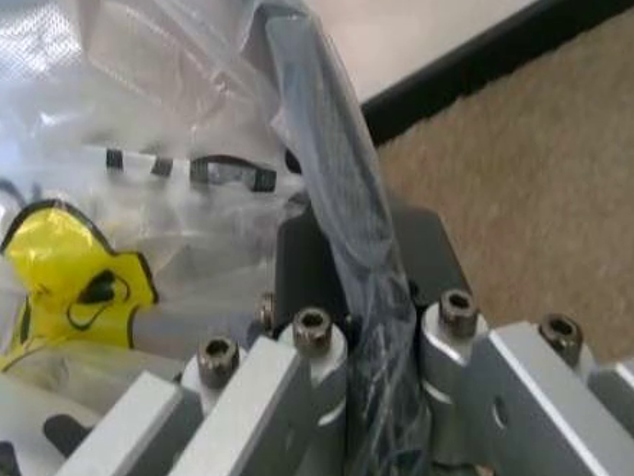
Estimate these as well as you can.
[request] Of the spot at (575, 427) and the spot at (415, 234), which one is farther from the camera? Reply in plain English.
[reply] Between the spot at (415, 234) and the spot at (575, 427), the one lying at greater depth is the spot at (415, 234).
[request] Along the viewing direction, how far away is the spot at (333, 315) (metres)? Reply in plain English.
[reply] Measured from the camera, the spot at (333, 315) is 0.102 metres away.
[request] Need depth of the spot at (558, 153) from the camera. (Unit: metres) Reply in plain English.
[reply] The spot at (558, 153) sits 0.432 metres from the camera.
